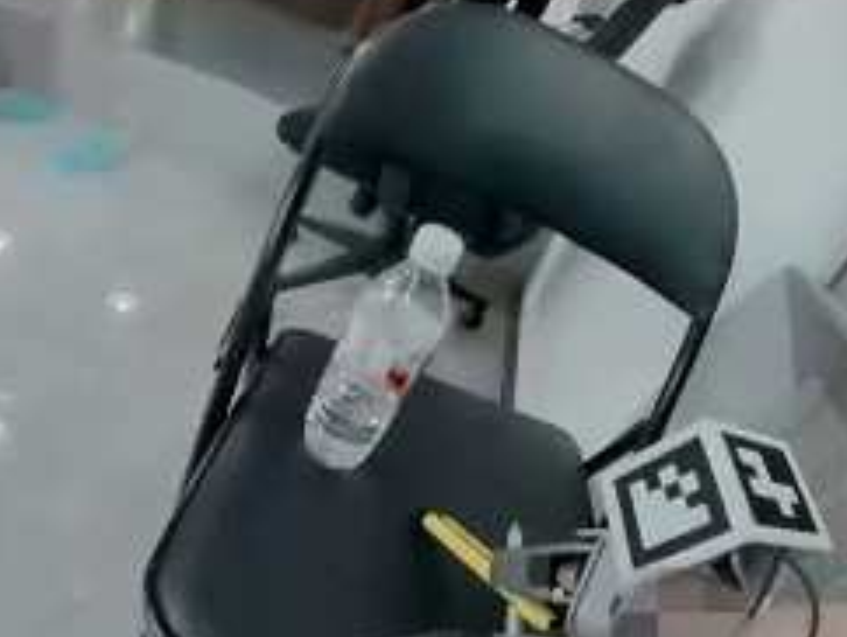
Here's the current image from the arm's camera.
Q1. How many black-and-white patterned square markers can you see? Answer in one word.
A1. Two

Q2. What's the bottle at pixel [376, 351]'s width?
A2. Approximately 6.3 centimeters.

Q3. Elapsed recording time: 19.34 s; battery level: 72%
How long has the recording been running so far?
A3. The recording has been running for 19.34 s.

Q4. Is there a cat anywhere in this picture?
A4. No, there is no cat in the picture.

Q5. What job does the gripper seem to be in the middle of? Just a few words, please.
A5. Picking up or placing a bottle

